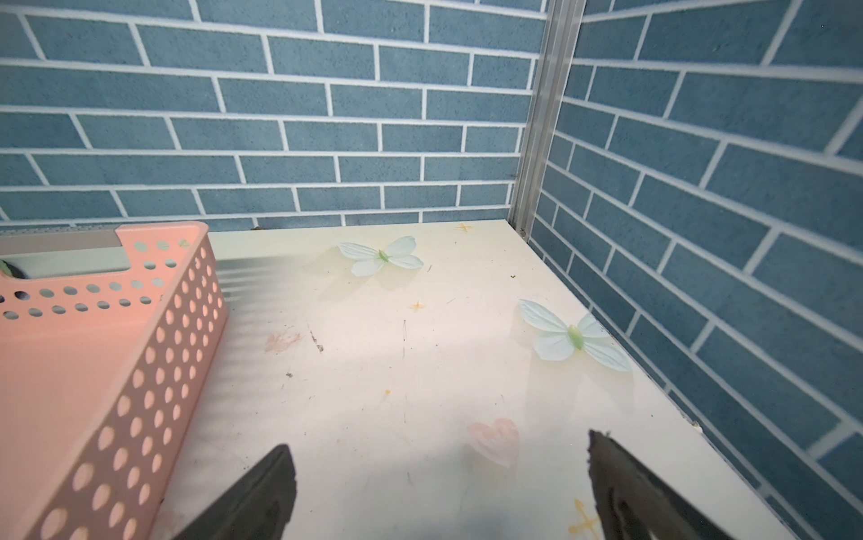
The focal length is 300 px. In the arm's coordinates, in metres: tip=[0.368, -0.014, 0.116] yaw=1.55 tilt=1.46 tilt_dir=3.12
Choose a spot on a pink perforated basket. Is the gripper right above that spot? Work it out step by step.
Pink perforated basket: pixel (109, 342)
Going straight down, the gripper lands: below the picture
Gap right in the picture ≈ -0.272 m
Gap up in the picture ≈ 0.131 m
Picture right, in the arm's axes = (cos(yaw), sin(yaw)) = (cos(1.55), sin(1.55)) = (0.021, 1.000)
Picture up, in the arm's axes = (-sin(yaw), cos(yaw)) = (-1.000, 0.021)
Move = gap right · picture right + gap up · picture up = -0.272 · (0.021, 1.000) + 0.131 · (-1.000, 0.021) = (-0.137, -0.269) m
New position = tip + move = (0.368, -0.014) + (-0.137, -0.269) = (0.231, -0.283) m
Distance to move = √((-0.137)² + (-0.269)²) = 0.302 m
Lined up (within 0.02 m)? 0.302 ≥ 0.02, so no
